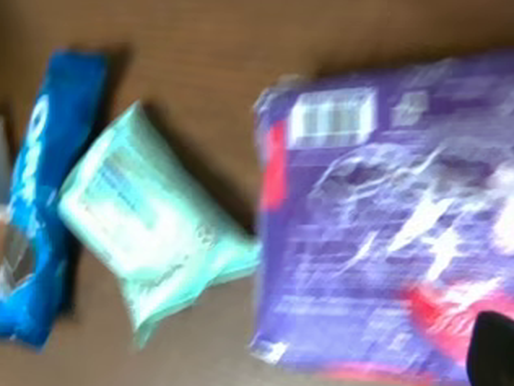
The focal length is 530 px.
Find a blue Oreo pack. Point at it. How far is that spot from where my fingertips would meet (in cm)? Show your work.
Where the fingertips would meet: pixel (186, 371), depth ~ 9.5 cm
Blue Oreo pack: pixel (38, 254), depth ~ 31.9 cm
Ahead = object depth - fingertip depth = 31.9 - 9.5 = 22.4 cm
Right of the fingertips ~ -9.0 cm
Down from the fingertips ~ 1.2 cm
Total distance = sqrt(ahead**2 + right**2 + down**2) = sqrt(22.4**2 + (-9.0)**2 + 1.2**2) = 24.2 cm
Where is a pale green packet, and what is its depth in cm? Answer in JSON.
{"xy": [139, 210], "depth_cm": 28.3}
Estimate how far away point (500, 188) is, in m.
0.181
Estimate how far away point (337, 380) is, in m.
0.252
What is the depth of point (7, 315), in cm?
32.8
